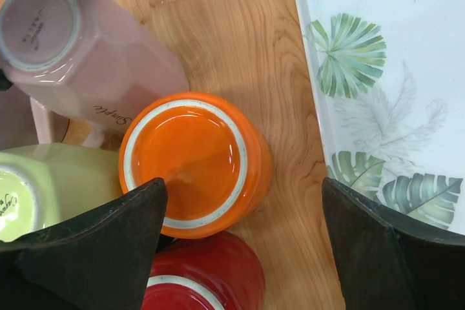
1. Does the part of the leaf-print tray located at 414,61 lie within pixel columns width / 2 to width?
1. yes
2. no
1
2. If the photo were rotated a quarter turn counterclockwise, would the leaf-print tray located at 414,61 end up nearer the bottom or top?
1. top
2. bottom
1
